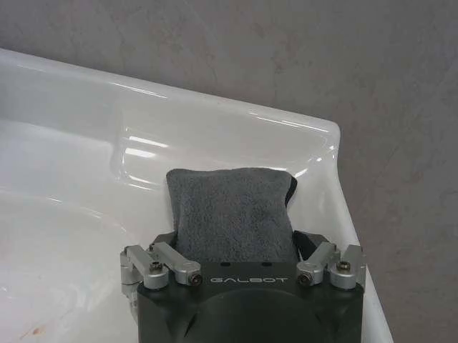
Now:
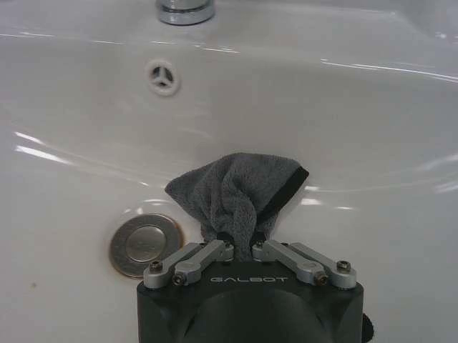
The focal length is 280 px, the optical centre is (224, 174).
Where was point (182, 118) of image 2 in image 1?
out of view
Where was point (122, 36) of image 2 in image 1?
out of view
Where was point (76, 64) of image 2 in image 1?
out of view
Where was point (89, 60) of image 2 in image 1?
out of view
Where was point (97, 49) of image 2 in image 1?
out of view
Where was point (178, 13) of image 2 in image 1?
out of view
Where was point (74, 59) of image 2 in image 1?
out of view
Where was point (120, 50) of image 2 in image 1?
out of view
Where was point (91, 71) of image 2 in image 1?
out of view
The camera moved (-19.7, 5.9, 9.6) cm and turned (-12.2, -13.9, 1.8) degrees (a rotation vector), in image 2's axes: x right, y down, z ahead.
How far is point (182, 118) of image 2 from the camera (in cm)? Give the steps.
Match in image 1: out of view, so can't triangulate
Depth ~ 24.9 cm
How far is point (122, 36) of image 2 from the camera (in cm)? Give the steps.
Match in image 1: out of view, so can't triangulate
Depth ~ 23.1 cm
